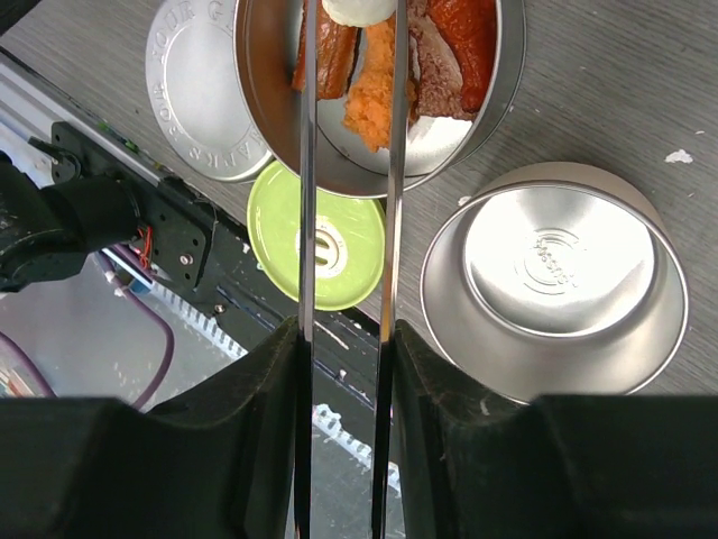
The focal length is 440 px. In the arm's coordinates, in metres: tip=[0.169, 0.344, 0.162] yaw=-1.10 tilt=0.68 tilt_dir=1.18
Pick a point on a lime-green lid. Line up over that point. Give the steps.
Lime-green lid: at (350, 224)
Where the gripper would land: (429, 253)
Offset right in the picture ≈ -0.072 m
Offset up in the picture ≈ -0.006 m, ignoring height (the point only appears above the landing spot because of the viewpoint)
Picture right, in the arm's axes = (cos(yaw), sin(yaw)) = (cos(-1.10), sin(-1.10)) = (0.454, -0.891)
Picture up, in the arm's axes = (-sin(yaw), cos(yaw)) = (0.891, 0.454)
Move = offset right × picture right + offset up × picture up = -0.072 × (0.454, -0.891) + (-0.006) × (0.891, 0.454) = (-0.038, 0.061) m
New position = tip + move = (0.169, 0.344) + (-0.038, 0.061) = (0.131, 0.405) m
Distance to move = √((-0.038)² + 0.061²) = 0.072 m
Lined up before moving (within 0.02 m)? 0.072 ≥ 0.02, so no
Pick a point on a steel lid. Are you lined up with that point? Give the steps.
Steel lid: at (193, 83)
Where the gripper would land: (429, 253)
Offset right in the picture ≈ -0.193 m
Offset up in the picture ≈ 0.085 m
Picture right, in the arm's axes = (cos(yaw), sin(yaw)) = (cos(-1.10), sin(-1.10)) = (0.454, -0.891)
Picture up, in the arm's axes = (-sin(yaw), cos(yaw)) = (0.891, 0.454)
Move = offset right × picture right + offset up × picture up = -0.193 × (0.454, -0.891) + 0.085 × (0.891, 0.454) = (-0.012, 0.211) m
New position = tip + move = (0.169, 0.344) + (-0.012, 0.211) = (0.157, 0.555) m
Distance to move = √((-0.012)² + 0.211²) = 0.211 m
Lined up (within 0.02 m)? 0.211 ≥ 0.02, so no
